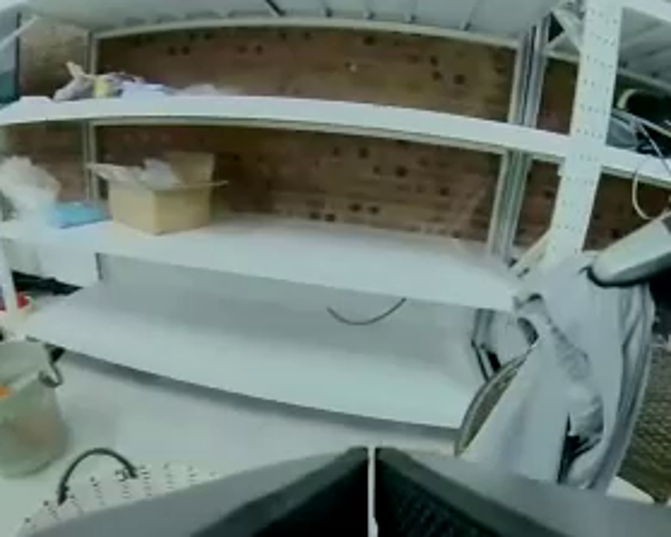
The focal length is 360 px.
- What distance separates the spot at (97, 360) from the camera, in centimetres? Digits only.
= 143.3
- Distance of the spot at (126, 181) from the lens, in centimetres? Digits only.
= 109.3
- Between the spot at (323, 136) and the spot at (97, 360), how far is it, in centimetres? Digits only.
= 136.5
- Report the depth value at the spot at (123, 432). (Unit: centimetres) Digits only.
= 109.2
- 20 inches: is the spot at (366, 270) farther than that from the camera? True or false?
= True
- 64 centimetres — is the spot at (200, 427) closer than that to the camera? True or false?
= False
